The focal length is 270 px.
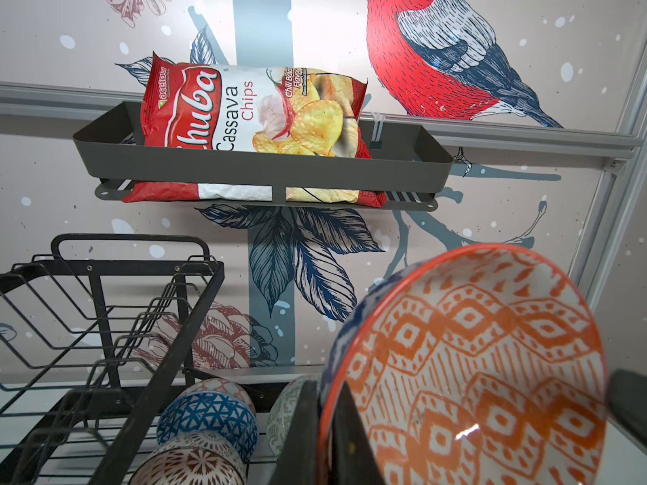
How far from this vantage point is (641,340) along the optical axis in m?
0.468

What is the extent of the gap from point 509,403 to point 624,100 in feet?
2.041

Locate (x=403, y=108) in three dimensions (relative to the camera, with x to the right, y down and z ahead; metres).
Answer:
(0.131, -0.206, 0.442)

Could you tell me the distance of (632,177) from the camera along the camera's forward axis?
1.537 ft

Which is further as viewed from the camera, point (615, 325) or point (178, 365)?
point (615, 325)

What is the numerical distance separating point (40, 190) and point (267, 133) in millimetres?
387

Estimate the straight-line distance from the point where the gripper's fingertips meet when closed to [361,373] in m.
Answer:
0.034

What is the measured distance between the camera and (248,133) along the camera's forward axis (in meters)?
0.308

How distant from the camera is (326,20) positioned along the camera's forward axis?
1.301 ft

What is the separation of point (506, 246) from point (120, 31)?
0.520m

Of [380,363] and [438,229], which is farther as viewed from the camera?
[438,229]

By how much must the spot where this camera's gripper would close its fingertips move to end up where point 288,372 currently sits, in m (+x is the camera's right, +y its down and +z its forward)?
(-0.068, 0.187, 0.442)

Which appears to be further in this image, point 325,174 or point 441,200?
point 441,200

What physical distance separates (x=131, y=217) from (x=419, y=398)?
49.1 centimetres

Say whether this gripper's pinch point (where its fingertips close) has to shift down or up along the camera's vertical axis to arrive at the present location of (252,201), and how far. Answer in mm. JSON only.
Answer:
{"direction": "up", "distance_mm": 92}

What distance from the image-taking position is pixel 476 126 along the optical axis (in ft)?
1.351

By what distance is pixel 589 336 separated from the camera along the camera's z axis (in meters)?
0.104

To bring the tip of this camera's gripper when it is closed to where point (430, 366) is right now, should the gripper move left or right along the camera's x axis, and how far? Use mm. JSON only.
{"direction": "right", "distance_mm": 53}

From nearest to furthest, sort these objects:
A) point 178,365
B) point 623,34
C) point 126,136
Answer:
point 178,365
point 126,136
point 623,34

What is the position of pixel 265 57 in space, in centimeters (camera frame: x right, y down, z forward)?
(-8.7, -25.9, 40.3)

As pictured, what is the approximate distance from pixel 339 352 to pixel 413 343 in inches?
2.67

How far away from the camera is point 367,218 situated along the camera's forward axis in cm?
49.4

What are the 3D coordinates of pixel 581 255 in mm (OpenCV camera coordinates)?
(510, 23, 540)

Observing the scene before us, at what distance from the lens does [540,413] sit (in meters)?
0.119

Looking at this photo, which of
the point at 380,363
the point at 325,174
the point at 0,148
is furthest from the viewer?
the point at 0,148

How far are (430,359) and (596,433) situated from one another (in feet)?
0.204

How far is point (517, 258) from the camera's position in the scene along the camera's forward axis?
0.313 feet
